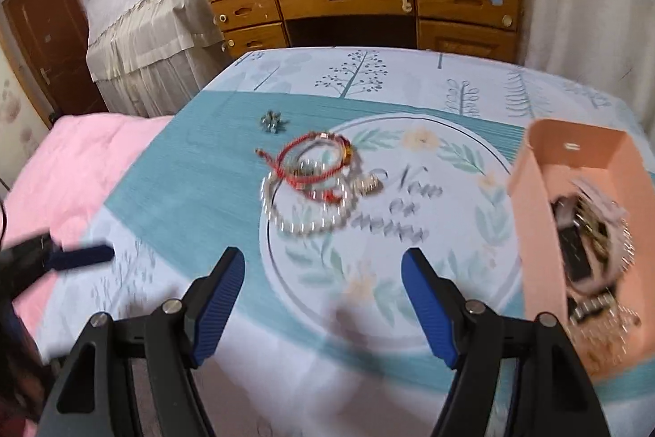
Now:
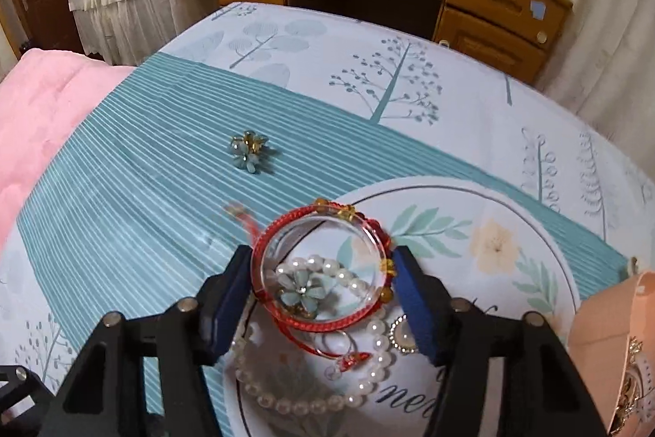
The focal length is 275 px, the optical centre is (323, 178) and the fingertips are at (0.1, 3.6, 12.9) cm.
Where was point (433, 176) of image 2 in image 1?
[378, 114]
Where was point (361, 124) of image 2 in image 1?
[334, 100]
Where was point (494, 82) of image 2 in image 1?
[429, 59]
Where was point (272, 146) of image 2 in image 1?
[284, 120]
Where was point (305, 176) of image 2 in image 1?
[303, 129]
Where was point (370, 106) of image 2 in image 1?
[339, 91]
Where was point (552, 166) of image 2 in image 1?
[475, 95]
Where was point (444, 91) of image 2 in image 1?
[388, 72]
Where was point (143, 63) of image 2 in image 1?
[191, 100]
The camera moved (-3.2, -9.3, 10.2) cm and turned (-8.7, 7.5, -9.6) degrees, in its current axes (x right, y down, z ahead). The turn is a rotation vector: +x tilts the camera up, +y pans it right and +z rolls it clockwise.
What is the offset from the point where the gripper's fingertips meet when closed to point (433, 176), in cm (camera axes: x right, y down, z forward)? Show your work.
In image 1: (378, 114)
Lens distortion: small
Without the rotation = (378, 114) rotated by (8.7, -7.5, 9.6) degrees = (357, 78)
Parallax in y = 78 − 176 = -98 px
Pixels from centre = 78 − 178 = -100 px
Depth = (focal length × move down − pixels from centre × move ahead) ÷ parallax = (275 × (-9.3) − (-100) × 10.2) ÷ (-98) = (-2557.5 − (-1020)) ÷ (-98) = -1537.5 ÷ (-98) = 15.7 cm
Right of the camera ≈ 6.7 cm
Down from the camera ≈ -0.1 cm
From the fingertips = (right, down, depth) − fingertips = (6.7, -0.1, 15.7) − (0.1, 3.6, 12.9) = (6.6, -3.7, 2.8) cm
Is that point where the fingertips would close? no
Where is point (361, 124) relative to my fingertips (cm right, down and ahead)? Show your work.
In image 1: (334, 100)
Lens distortion: small
Without the rotation = (334, 100) rotated by (8.7, -7.5, 9.6) degrees = (315, 53)
Parallax in y = 53 − 124 = -71 px
Pixels from centre = 53 − 178 = -125 px
Depth = (focal length × move down − pixels from centre × move ahead) ÷ parallax = (275 × (-9.3) − (-125) × 10.2) ÷ (-71) = (-2557.5 − (-1275)) ÷ (-71) = -1282.5 ÷ (-71) = 18.1 cm
Right of the camera = (x − centre x) × depth ÷ focal length = (361 − 323) × 18.1 ÷ 275 = 2.5 cm
Down from the camera = (y − centre y) × depth ÷ focal length = (124 − 178) × 18.1 ÷ 275 = -3.6 cm
From the fingertips = (right, down, depth) − fingertips = (2.5, -3.6, 18.1) − (0.1, 3.6, 12.9) = (2.4, -7.2, 5.2) cm
Is that point where the fingertips would close? no
